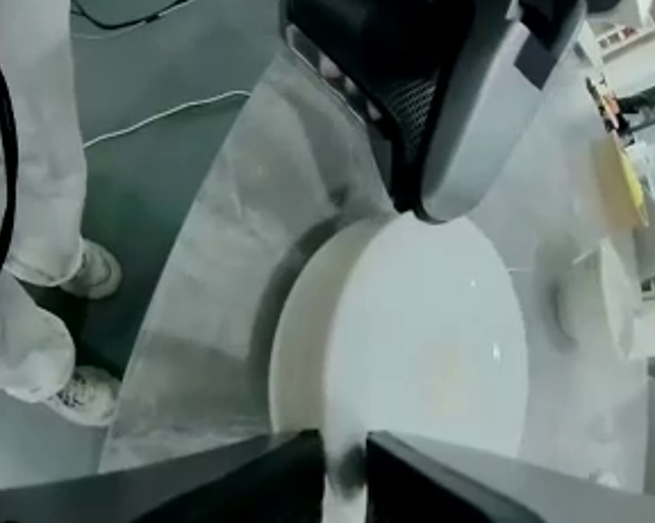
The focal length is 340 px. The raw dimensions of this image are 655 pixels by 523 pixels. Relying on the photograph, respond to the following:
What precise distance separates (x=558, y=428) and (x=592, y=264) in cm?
13.1

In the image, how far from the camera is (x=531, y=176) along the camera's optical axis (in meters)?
0.282

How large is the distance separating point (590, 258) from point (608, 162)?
1.197ft

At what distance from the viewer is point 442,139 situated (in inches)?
4.28

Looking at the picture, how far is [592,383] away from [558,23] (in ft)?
1.061

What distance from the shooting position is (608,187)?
0.443 m

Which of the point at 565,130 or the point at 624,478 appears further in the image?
the point at 565,130

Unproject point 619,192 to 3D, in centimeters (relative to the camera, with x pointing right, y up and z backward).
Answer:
(45.6, 11.1, -42.9)

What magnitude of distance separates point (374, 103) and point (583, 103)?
70.8 centimetres

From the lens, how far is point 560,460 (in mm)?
211

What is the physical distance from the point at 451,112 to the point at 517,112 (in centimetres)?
2.4

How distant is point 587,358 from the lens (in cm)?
27.5

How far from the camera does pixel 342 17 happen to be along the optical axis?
0.369 ft

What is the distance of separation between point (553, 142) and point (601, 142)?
0.778 feet

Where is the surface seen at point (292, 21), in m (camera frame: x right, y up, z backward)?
(-0.014, 0.089, -0.113)

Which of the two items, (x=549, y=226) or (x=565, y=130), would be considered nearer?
(x=549, y=226)

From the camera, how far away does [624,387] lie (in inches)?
13.16

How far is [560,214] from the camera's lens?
0.306 meters

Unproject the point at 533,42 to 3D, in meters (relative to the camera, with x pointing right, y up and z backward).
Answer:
(0.067, 0.073, -0.091)

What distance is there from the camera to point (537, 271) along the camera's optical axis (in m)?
0.247
